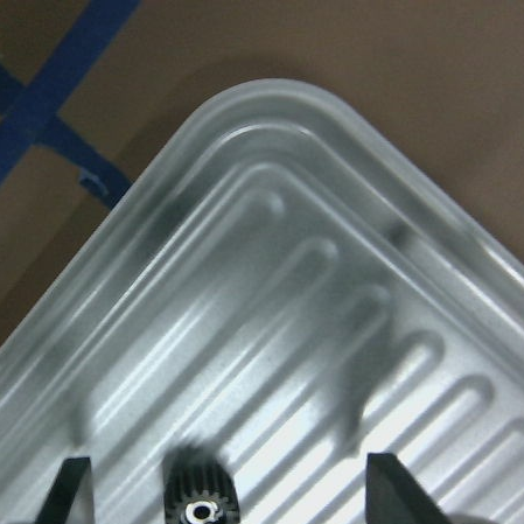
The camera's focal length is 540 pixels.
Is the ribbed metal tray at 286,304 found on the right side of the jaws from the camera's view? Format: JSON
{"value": true}
